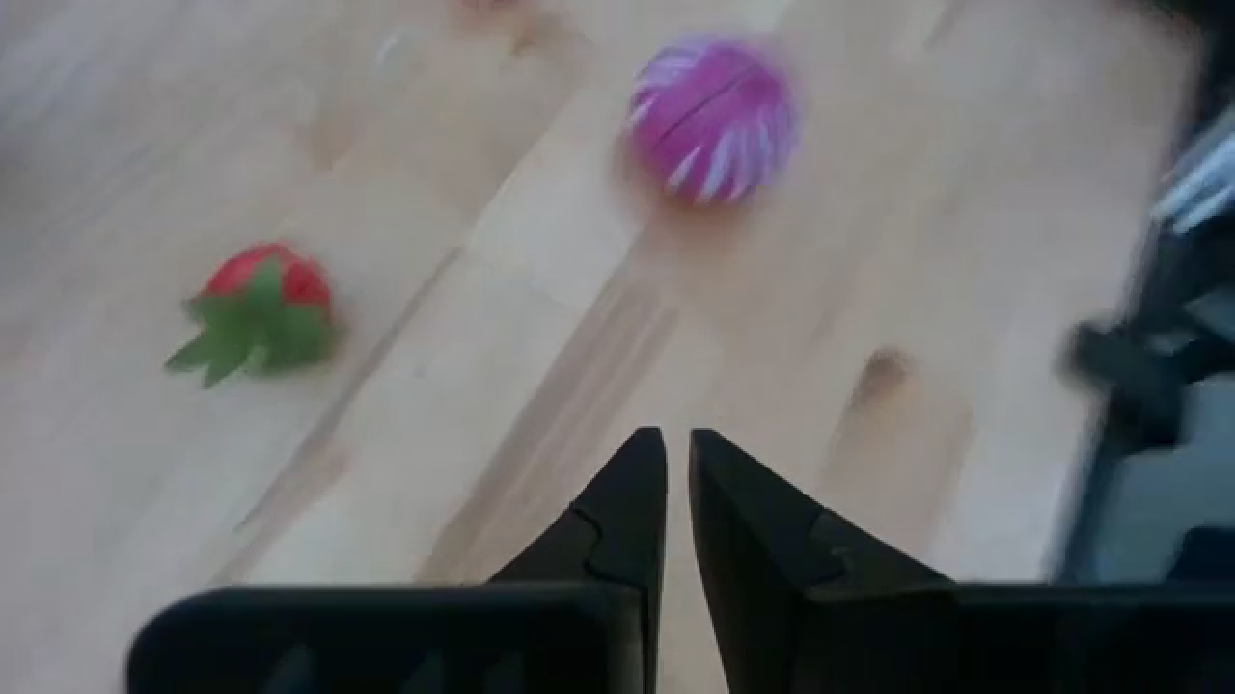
How wide does the hand have to open to take the striped ball?
[a] 48 millimetres [b] 83 millimetres
Answer:
[a]
How far is the red toy strawberry from me, looking through this camera?
[a] 279 millimetres [b] 156 millimetres [c] 498 millimetres
Answer:
[b]
Find the distance between the striped ball at pixel 714,126 and the red toy strawberry at pixel 259,309.
[a] 80 millimetres [b] 138 millimetres
Answer:
[b]
How far is the striped ball from where the picture was taken?
[a] 191 millimetres [b] 369 millimetres
Answer:
[a]
